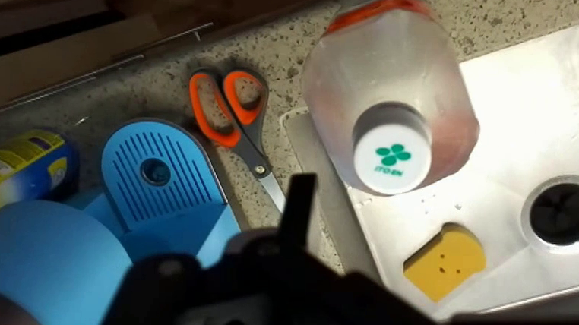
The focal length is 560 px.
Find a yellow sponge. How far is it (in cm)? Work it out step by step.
Position in the image: (445, 262)
Edge pixels: (419, 288), (475, 237)
Apparent size = √((475 - 419)² + (288 - 237)²) = 76 px
Real size ≈ 10.3 cm
Depth = focal length · real size / apparent size = 560 · 10.3 / 76 = 75.9 cm
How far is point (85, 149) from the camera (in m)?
0.53
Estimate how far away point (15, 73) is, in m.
0.87
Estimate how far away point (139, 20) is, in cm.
125.6
